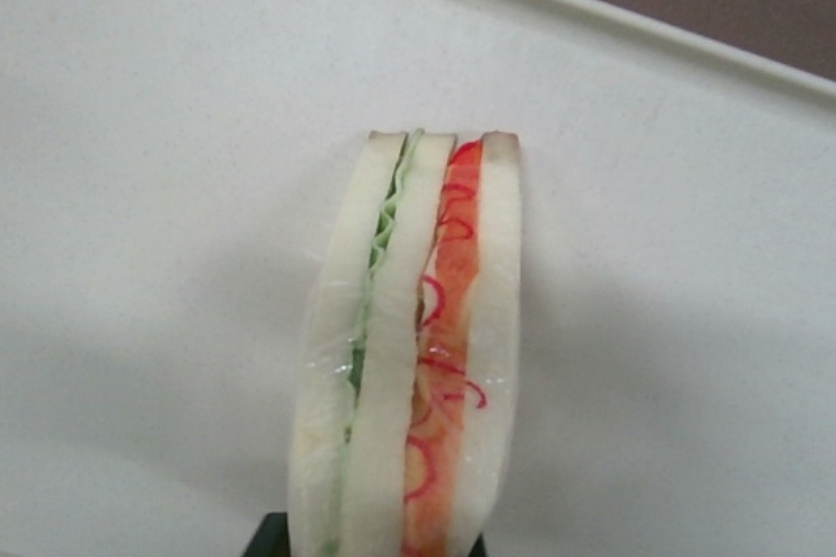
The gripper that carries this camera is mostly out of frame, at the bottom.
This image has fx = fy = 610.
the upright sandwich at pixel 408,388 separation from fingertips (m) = 0.052
